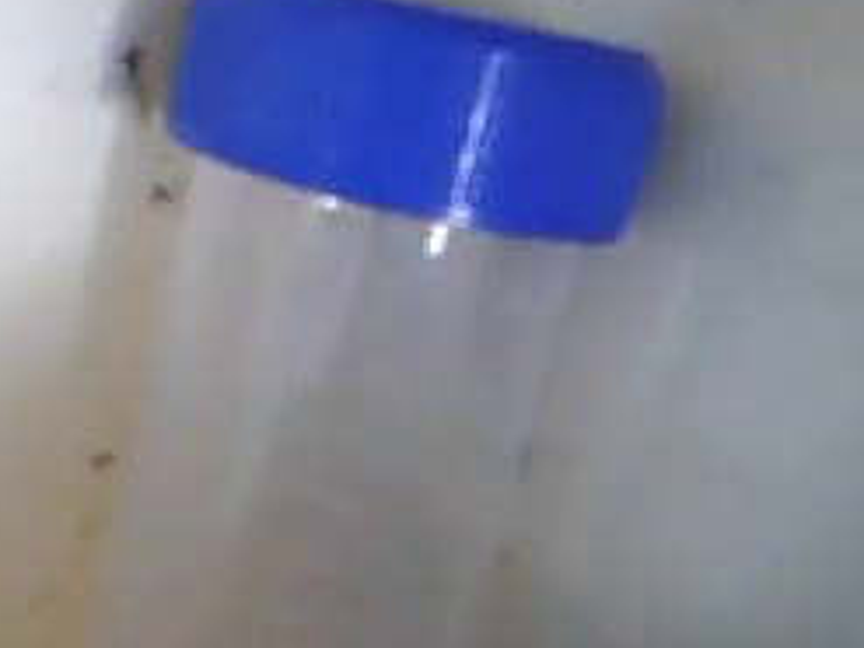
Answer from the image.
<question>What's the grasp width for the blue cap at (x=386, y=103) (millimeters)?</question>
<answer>approximately 13 millimeters</answer>
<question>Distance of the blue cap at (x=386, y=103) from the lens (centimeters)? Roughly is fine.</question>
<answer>approximately 11 centimeters</answer>
